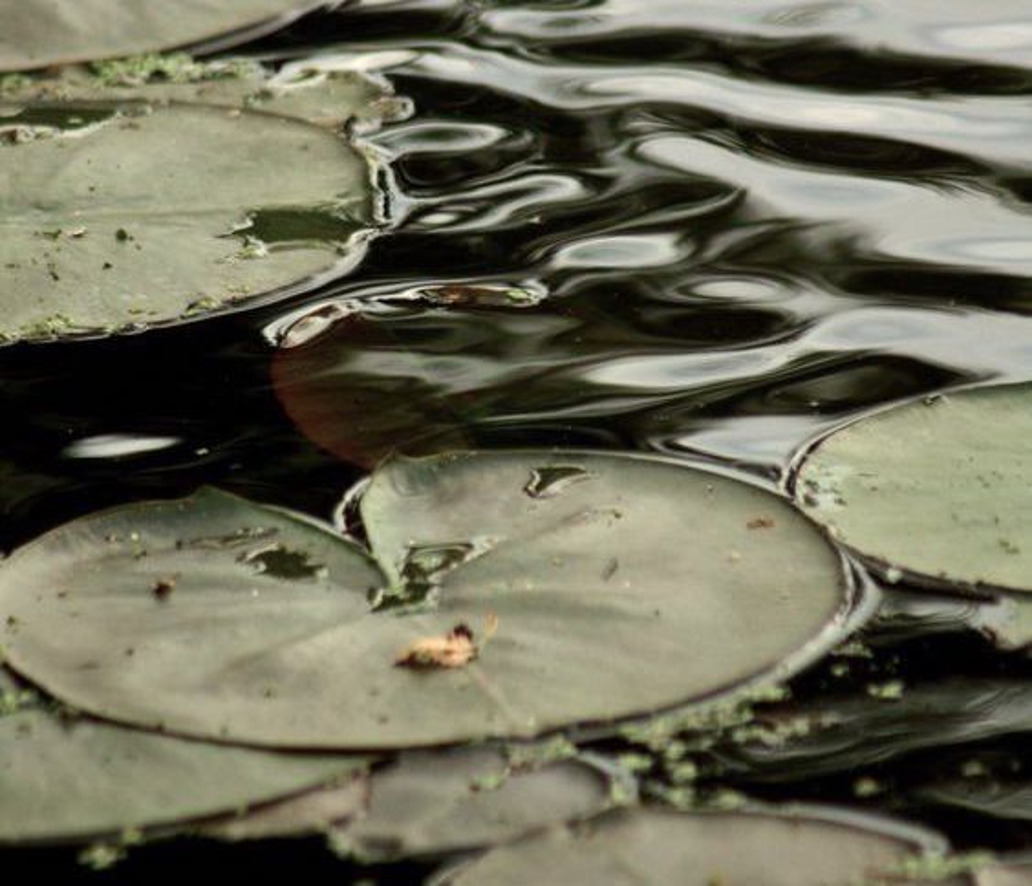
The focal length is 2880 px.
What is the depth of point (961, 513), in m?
0.781
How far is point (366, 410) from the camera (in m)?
0.869
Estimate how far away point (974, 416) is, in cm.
82.7
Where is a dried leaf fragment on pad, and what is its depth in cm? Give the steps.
Position in the image: (447, 648)
Endpoints: (396, 665), (496, 628)
Apparent size = sqrt((496 - 396)^2 + (665 - 628)^2) = 107 px
Actual size ≈ 2.7 cm
Distance from the camera = focal length * actual size / apparent size = 2880 * 2.7 / 107 = 72.7 cm
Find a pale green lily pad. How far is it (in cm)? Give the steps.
Position in the image: (467, 802)
Endpoints: (332, 835), (610, 784)
Apparent size = sqrt((610 - 332)^2 + (835 - 784)^2) = 283 px
Actual size ≈ 6.7 cm
Distance from the camera = focal length * actual size / apparent size = 2880 * 6.7 / 283 = 68.2 cm
